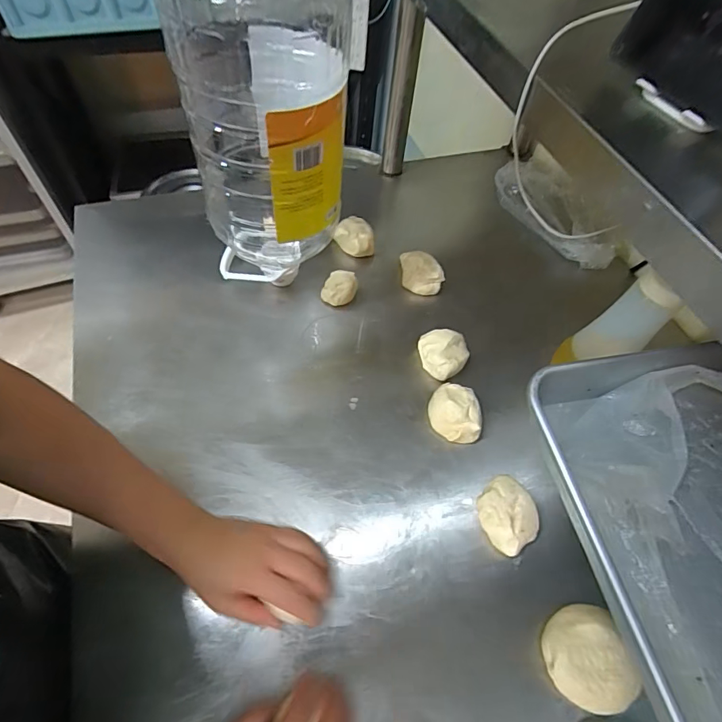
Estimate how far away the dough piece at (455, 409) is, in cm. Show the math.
Endpoints: (455, 383), (455, 443)
Actual span ≈ 6.9 cm
Span in the image = 443 − 383 = 60 px
Focal length ≈ 440 px
Distance from the camera = focal length × actual span ÷ span in the image = 440 × 6.9 ÷ 60 = 50.6 cm
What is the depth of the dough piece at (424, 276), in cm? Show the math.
Endpoints: (422, 251), (422, 296)
Actual span ≈ 6.4 cm
Span in the image = 296 − 251 = 45 px
Distance from the camera = focal length × actual span ÷ span in the image = 440 × 6.4 ÷ 45 = 62.6 cm
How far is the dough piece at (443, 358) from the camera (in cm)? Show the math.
Endpoints: (443, 328), (443, 381)
Actual span ≈ 6.6 cm
Span in the image = 381 − 328 = 53 px
Distance from the camera = focal length × actual span ÷ span in the image = 440 × 6.6 ÷ 53 = 54.8 cm
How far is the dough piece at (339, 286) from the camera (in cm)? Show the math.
Endpoints: (321, 289), (357, 289)
Actual span ≈ 4.9 cm
Span in the image = 357 − 321 = 36 px
Distance from the camera = focal length × actual span ÷ span in the image = 440 × 4.9 ÷ 36 = 59.9 cm
